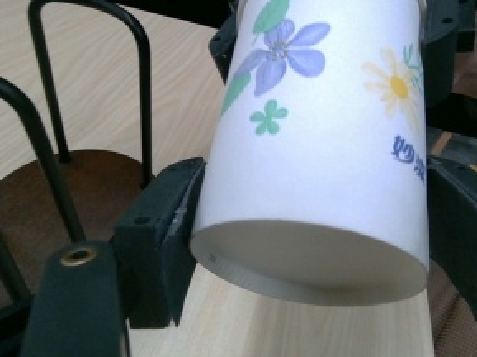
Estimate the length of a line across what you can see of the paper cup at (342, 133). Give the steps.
True span ≈ 4.5 cm
Endpoints: (217, 133), (425, 133)
Span in pixels = 425 - 217 = 208 px
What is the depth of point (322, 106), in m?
0.07
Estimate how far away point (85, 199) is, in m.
0.23
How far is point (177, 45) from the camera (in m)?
0.44
